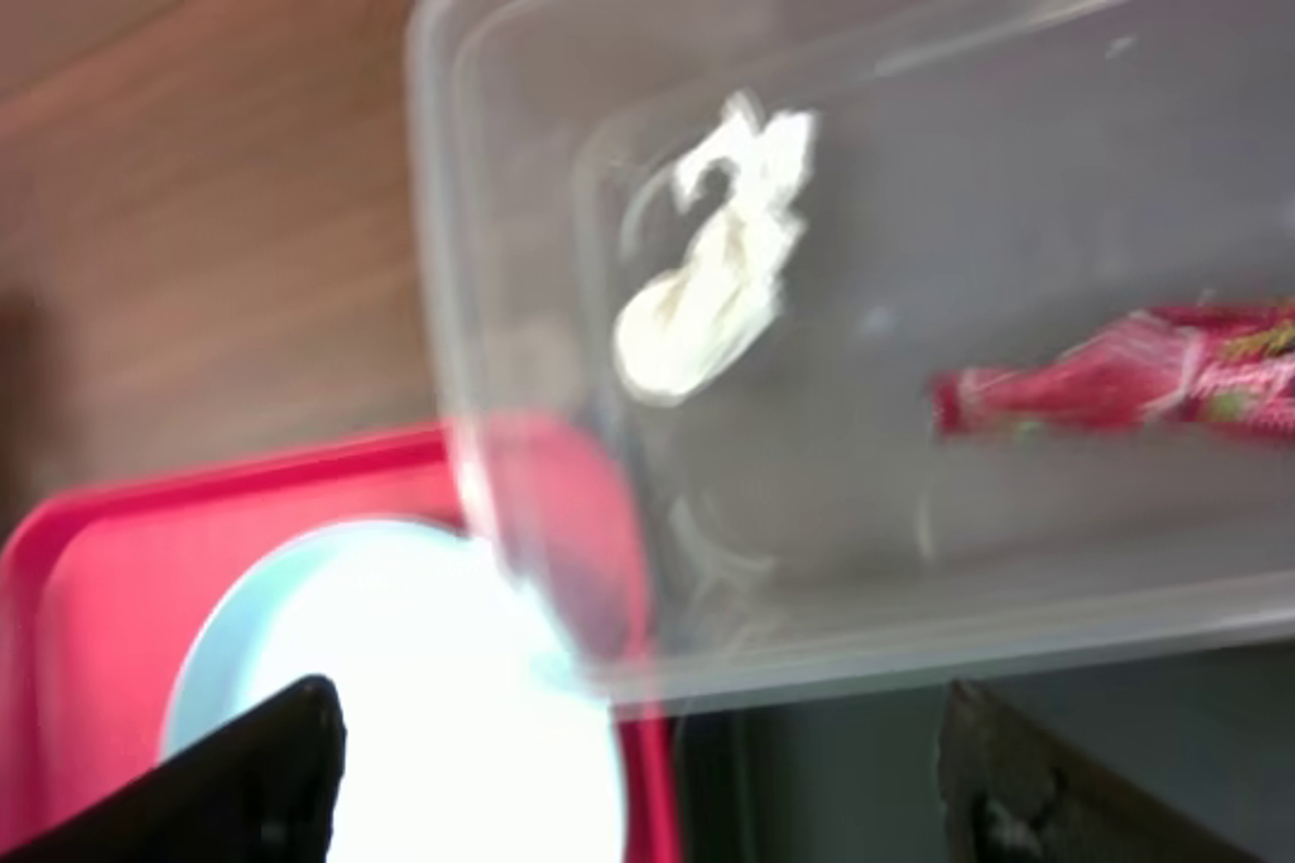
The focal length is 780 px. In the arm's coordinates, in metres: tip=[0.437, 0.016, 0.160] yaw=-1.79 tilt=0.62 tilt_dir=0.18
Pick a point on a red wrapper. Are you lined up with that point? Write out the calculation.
Red wrapper: at (1272, 370)
Where the gripper would land if it went straight down: (777, 605)
Gap right in the picture ≈ 0.137 m
Gap up in the picture ≈ 0.066 m
Picture right, in the arm's axes = (cos(yaw), sin(yaw)) = (cos(-1.79), sin(-1.79)) = (-0.217, -0.976)
Picture up, in the arm's axes = (-sin(yaw), cos(yaw)) = (0.976, -0.217)
Move = gap right * picture right + gap up * picture up = 0.137 * (-0.217, -0.976) + 0.066 * (0.976, -0.217) = (0.035, -0.148) m
Goal = tip + move = (0.437, 0.016) + (0.035, -0.148) = (0.472, -0.132) m
Distance to move = sqrt(0.035^2 + (-0.148)^2) = 0.152 m
Lined up (within 0.02 m)? 0.152 >= 0.02, so no
